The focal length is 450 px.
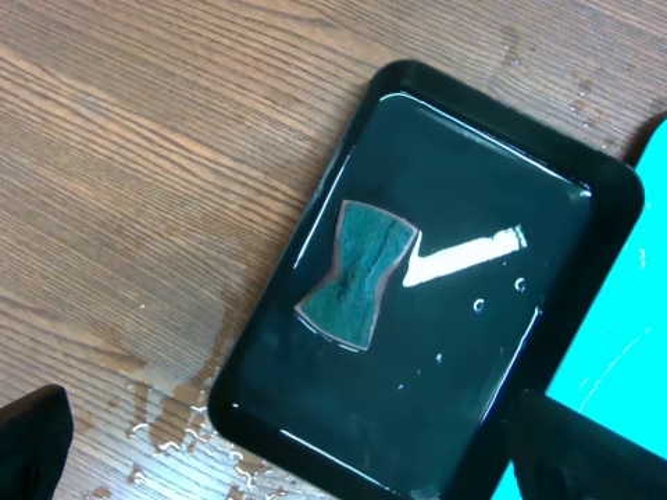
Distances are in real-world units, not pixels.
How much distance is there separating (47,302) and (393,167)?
0.271 meters

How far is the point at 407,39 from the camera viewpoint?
332 millimetres

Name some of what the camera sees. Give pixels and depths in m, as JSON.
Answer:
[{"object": "sponge", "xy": [357, 272], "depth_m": 0.300}]

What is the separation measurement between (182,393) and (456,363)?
0.647 feet

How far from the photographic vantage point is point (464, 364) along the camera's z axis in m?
0.328

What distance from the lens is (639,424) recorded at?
335 millimetres

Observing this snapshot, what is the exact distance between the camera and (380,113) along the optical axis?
325 millimetres

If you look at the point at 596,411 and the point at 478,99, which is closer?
the point at 478,99

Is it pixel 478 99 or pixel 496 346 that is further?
pixel 496 346

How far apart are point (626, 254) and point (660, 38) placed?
0.157 meters

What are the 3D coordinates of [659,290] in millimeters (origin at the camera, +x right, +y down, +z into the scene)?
(228, 29, 337)

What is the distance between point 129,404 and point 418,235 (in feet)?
0.794

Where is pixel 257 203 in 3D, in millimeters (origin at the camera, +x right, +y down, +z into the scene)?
(-55, -34, 324)

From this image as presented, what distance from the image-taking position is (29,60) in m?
0.315

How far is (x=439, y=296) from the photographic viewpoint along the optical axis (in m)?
0.327

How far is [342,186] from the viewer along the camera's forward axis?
1.063ft

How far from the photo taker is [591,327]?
1.097ft
